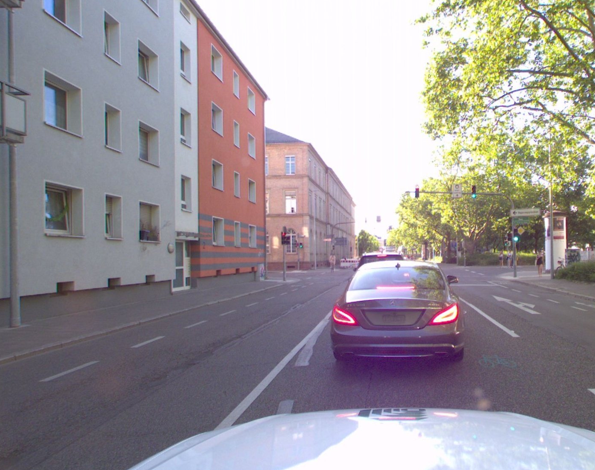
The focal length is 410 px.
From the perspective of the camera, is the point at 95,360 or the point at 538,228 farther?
the point at 538,228

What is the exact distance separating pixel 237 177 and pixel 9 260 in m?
14.6

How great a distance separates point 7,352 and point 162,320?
3.78 metres

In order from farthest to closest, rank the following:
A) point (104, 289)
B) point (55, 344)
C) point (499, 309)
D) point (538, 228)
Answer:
point (538, 228) → point (104, 289) → point (499, 309) → point (55, 344)

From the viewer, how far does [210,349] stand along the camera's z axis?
761 cm

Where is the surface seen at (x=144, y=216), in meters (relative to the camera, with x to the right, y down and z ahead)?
(-5.20, -0.63, 16.35)

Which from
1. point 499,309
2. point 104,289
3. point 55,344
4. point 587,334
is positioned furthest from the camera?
point 104,289

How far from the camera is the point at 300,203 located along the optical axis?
150 ft

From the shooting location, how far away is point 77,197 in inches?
514

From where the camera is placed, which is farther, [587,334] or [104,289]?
[104,289]

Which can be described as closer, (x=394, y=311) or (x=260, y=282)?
(x=394, y=311)

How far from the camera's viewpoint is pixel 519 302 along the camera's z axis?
11.6 metres

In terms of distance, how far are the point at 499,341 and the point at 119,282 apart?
39.0ft

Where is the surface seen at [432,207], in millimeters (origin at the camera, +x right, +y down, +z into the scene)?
(18606, -3817, 54196)

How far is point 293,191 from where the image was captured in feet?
151

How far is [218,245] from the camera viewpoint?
2216 cm

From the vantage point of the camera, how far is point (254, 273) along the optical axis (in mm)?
27029

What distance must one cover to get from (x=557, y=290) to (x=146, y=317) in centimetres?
1475

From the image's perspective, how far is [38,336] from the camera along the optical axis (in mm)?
9579

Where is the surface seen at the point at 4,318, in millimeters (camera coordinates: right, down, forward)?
(-6308, 1875, 10807)

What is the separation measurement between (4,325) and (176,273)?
701 centimetres

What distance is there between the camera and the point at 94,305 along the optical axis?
13.5 meters

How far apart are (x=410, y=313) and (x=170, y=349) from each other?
15.3ft
